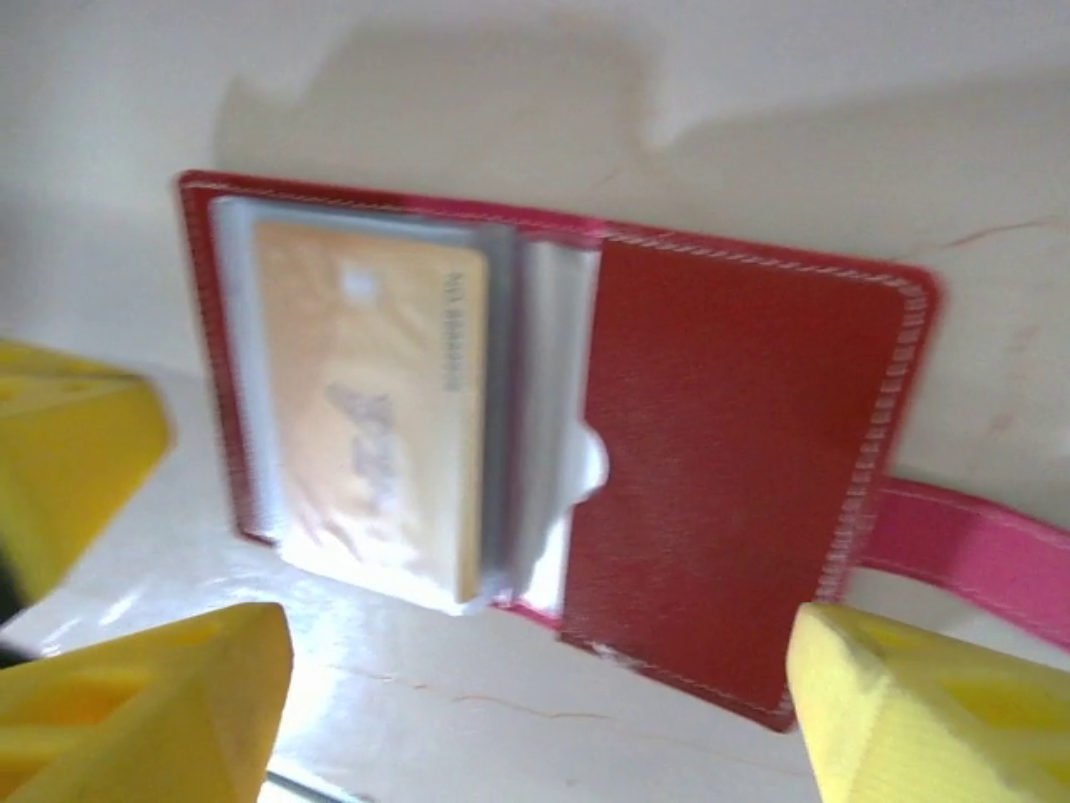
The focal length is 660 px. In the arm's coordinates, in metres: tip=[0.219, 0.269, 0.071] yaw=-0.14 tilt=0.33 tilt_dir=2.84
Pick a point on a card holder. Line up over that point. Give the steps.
Card holder: at (708, 397)
Going straight down, the gripper lands at: (617, 469)
Offset right in the image ≈ 0.016 m
Offset up in the image ≈ 0.019 m
Image right, in the arm's axes = (cos(yaw), sin(yaw)) = (cos(-0.14), sin(-0.14)) = (0.990, -0.140)
Image up, in the arm's axes = (-sin(yaw), cos(yaw)) = (0.140, 0.990)
Move = offset right · image right + offset up · image up = 0.016 · (0.990, -0.140) + 0.019 · (0.140, 0.990) = (0.018, 0.017) m
Goal = tip + move = (0.219, 0.269) + (0.018, 0.017) = (0.237, 0.286) m
Distance to move = √(0.018² + 0.017²) = 0.025 m
Lined up before the move (within 0.02 m)? 0.025 ≥ 0.02, so no
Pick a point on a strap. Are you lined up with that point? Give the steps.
Strap: at (993, 556)
Going straight down, the gripper lands at: (617, 469)
Offset right in the image ≈ 0.072 m
Offset up in the image ≈ -0.008 m
Image right, in the arm's axes = (cos(yaw), sin(yaw)) = (cos(-0.14), sin(-0.14)) = (0.990, -0.140)
Image up, in the arm's axes = (-sin(yaw), cos(yaw)) = (0.140, 0.990)
Move = offset right · image right + offset up · image up = 0.072 · (0.990, -0.140) + (-0.008) · (0.140, 0.990) = (0.070, -0.018) m
Goal = tip + move = (0.219, 0.269) + (0.070, -0.018) = (0.289, 0.251) m
Distance to move = √(0.070² + (-0.018)²) = 0.072 m
Lined up (within 0.02 m)? 0.072 ≥ 0.02, so no
